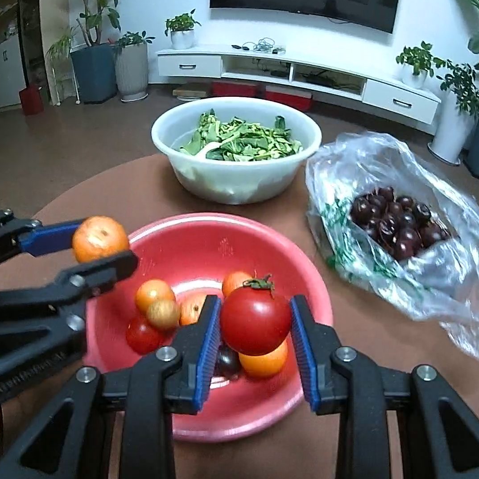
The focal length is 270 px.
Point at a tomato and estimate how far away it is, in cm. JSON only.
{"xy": [254, 315], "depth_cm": 10.4}
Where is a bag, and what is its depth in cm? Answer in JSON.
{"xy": [460, 283], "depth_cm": 21.8}
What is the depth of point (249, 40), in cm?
169.0
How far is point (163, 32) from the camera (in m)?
1.638
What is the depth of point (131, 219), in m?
0.328
